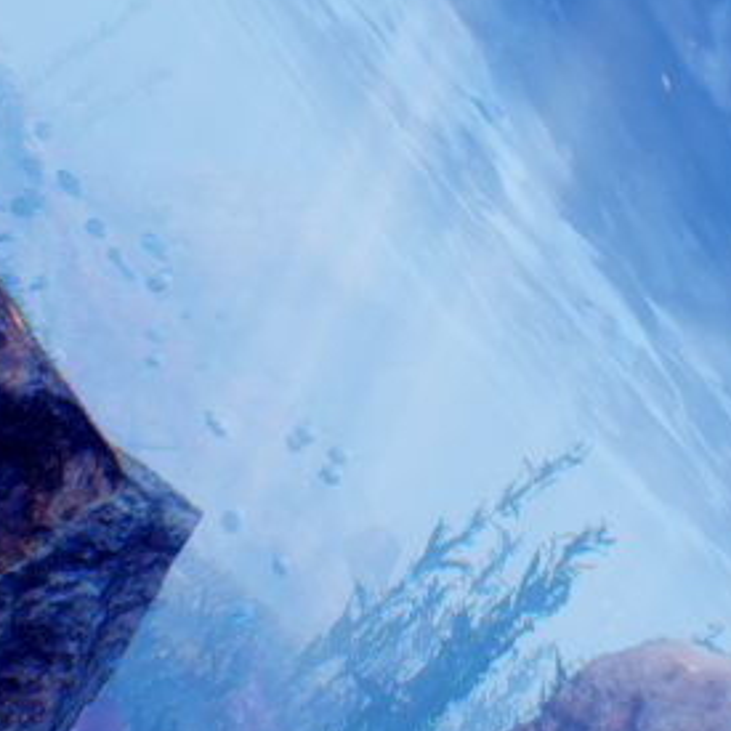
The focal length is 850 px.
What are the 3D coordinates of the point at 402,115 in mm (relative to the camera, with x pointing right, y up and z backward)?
(1345, 8764, -28430)

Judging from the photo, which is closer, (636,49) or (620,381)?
(636,49)

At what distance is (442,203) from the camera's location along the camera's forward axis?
1302 inches

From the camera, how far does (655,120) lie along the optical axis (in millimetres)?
13440

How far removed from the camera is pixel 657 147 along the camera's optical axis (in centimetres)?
1405

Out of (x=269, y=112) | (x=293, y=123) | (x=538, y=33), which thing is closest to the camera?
(x=538, y=33)

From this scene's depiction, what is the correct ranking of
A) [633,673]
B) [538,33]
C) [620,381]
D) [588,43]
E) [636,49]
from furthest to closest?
1. [620,381]
2. [538,33]
3. [588,43]
4. [636,49]
5. [633,673]

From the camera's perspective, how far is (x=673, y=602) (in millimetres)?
60948

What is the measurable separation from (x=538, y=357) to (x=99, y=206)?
20021mm

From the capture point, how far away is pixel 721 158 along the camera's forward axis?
41.0ft

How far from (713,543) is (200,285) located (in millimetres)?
22879

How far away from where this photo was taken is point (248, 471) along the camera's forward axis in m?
34.5

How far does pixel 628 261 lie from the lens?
19476mm

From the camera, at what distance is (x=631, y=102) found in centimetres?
1368

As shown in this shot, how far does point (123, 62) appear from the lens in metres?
53.7

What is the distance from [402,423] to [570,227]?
4923 centimetres

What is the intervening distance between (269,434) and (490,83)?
20.6 m

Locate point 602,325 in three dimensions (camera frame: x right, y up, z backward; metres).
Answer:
(7.28, 1.35, -25.56)

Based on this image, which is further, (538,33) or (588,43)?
(538,33)

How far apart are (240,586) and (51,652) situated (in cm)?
1781

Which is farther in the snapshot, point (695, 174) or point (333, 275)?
point (333, 275)

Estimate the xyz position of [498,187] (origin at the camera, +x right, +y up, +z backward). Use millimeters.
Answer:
(4005, 5395, -24517)

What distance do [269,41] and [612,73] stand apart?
104ft
